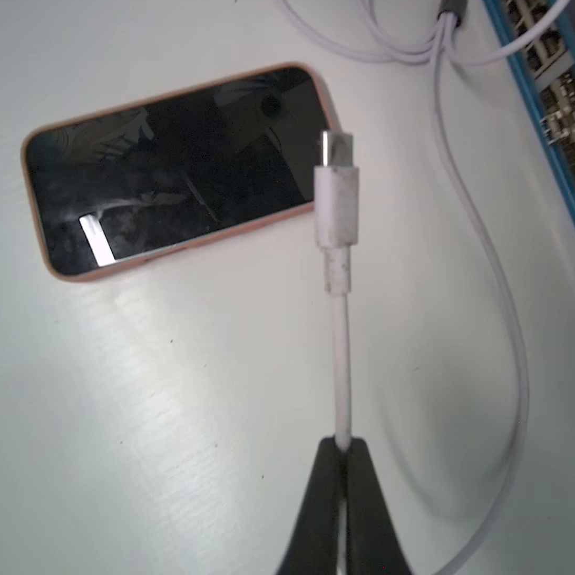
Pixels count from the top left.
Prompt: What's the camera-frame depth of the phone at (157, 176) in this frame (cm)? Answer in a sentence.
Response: Looking through the camera, the phone at (157, 176) is about 17.6 cm away.

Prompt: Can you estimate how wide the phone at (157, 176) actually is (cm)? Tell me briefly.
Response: The phone at (157, 176) is roughly 7.4 cm across.

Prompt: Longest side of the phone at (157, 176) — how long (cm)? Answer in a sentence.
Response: A ruler laid along the phone at (157, 176) would read about 14.3 cm.

